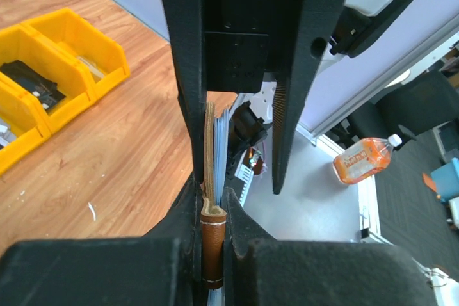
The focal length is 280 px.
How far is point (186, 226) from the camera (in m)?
0.086
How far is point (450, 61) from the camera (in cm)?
500.0
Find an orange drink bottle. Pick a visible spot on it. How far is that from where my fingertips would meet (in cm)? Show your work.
Where the fingertips would meet: pixel (214, 189), depth: about 14.9 cm
Orange drink bottle: pixel (363, 160), depth: about 80.6 cm
Forward = object depth - fingertip depth = 80.6 - 14.9 = 65.7 cm
Right of the fingertips: about 43.6 cm
Down from the fingertips: about -0.3 cm
Total distance = sqrt(forward^2 + right^2 + down^2) = sqrt(65.7^2 + 43.6^2 + (-0.3)^2) = 78.9 cm
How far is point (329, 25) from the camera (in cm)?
13.2
